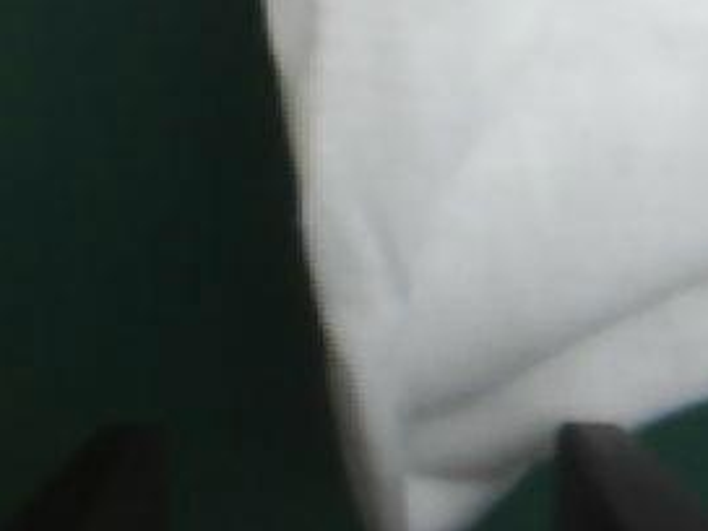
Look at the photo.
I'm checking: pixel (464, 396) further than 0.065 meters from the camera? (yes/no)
yes
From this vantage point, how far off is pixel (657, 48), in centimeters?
11.4 centimeters
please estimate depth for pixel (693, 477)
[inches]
5.7 inches
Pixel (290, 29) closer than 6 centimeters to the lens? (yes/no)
no
